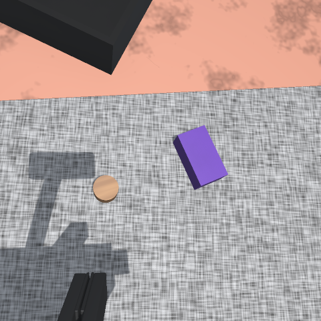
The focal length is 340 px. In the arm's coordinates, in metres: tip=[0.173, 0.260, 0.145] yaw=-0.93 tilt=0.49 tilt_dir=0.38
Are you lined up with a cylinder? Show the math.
Cylinder: at (105, 189)
Spot straight below the gripper: (95, 267)
Error right in the picture ≈ 0.010 m
Error up in the picture ≈ 0.082 m
Picture right, in the arm's axes = (cos(yaw), sin(yaw)) = (cos(-0.93), sin(-0.93)) = (0.598, -0.802)
Picture up, in the arm's axes = (-sin(yaw), cos(yaw)) = (0.802, 0.598)
Move = error right * picture right + error up * picture up = 0.010 * (0.598, -0.802) + 0.082 * (0.802, 0.598) = (0.072, 0.041) m
Target = tip + move = (0.173, 0.260) + (0.072, 0.041) = (0.245, 0.301) m
Distance to move = sqrt(0.072^2 + 0.041^2) = 0.083 m
Lined up (within 0.02 m)? 0.083 >= 0.02, so no
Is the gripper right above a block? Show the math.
Block: at (199, 157)
Spot straight below the gripper: (95, 267)
Error right in the picture ≈ 0.114 m
Error up in the picture ≈ 0.117 m
Picture right, in the arm's axes = (cos(yaw), sin(yaw)) = (cos(-0.93), sin(-0.93)) = (0.598, -0.802)
Picture up, in the arm's axes = (-sin(yaw), cos(yaw)) = (0.802, 0.598)
Move = error right * picture right + error up * picture up = 0.114 * (0.598, -0.802) + 0.117 * (0.802, 0.598) = (0.162, -0.021) m
Target = tip + move = (0.173, 0.260) + (0.162, -0.021) = (0.335, 0.239) m
Distance to move = sqrt(0.162^2 + (-0.021)^2) = 0.163 m
Lined up (within 0.02 m)? 0.163 >= 0.02, so no
